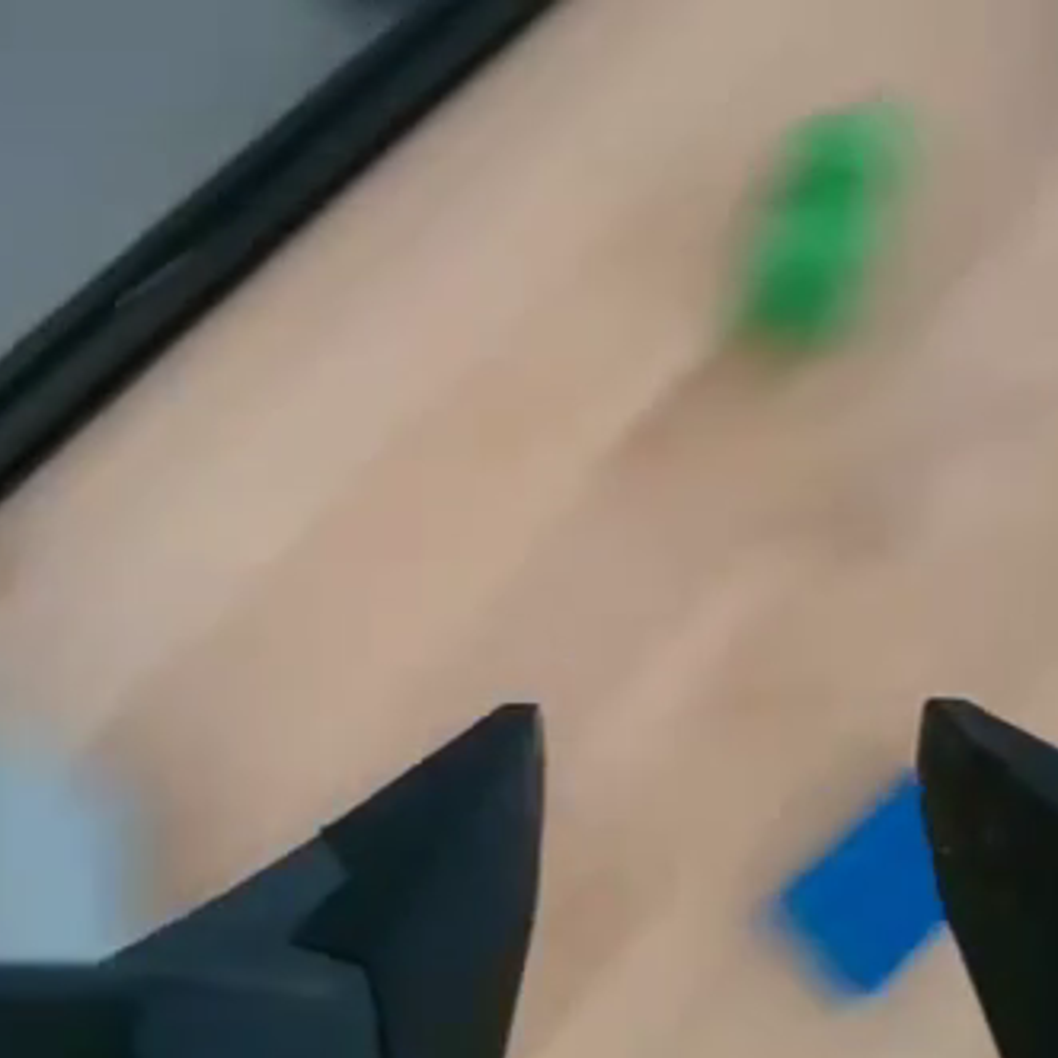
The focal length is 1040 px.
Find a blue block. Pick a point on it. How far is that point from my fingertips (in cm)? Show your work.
Where the fingertips would meet: pixel (731, 767), depth ≈ 11.0 cm
Blue block: pixel (864, 912), depth ≈ 26.4 cm
Ahead = object depth - fingertip depth = 26.4 - 11.0 = 15.4 cm
Right of the fingertips ≈ 4.8 cm
Down from the fingertips ≈ 6.4 cm
Total distance = √(ahead² + right² + down²) = √(15.4² + 4.8² + 6.4²) = 17.4 cm
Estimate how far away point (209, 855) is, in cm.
26.5
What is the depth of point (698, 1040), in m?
0.269
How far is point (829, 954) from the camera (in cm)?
26.3
